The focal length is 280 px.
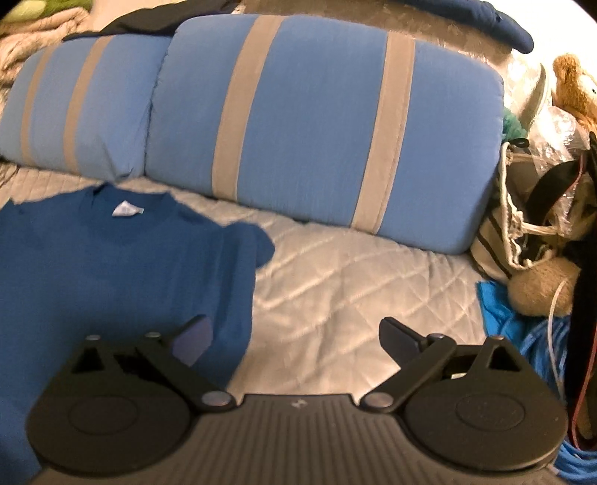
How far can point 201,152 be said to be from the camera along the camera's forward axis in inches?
15.73

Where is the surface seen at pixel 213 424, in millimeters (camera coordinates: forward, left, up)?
(47, 17, -35)

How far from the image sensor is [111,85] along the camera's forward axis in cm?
36.3

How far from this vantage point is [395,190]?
368 millimetres

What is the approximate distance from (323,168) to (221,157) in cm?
15.5

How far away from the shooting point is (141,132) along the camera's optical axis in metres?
0.42

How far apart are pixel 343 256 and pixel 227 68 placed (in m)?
0.33

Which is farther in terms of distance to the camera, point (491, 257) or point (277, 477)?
point (491, 257)

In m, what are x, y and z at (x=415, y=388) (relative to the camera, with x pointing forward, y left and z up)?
(0.061, -0.030, -0.034)

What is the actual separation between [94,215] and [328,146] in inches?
14.23

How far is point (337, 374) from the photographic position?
22.1 centimetres

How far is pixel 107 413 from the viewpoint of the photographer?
0.04m

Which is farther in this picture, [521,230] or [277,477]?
[521,230]

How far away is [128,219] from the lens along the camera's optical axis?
346 millimetres

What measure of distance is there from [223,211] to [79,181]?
0.36 metres

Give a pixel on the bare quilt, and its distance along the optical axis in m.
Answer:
(355, 284), 0.305 m

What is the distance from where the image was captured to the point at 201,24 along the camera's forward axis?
346mm

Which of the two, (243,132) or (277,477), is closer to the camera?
(277,477)
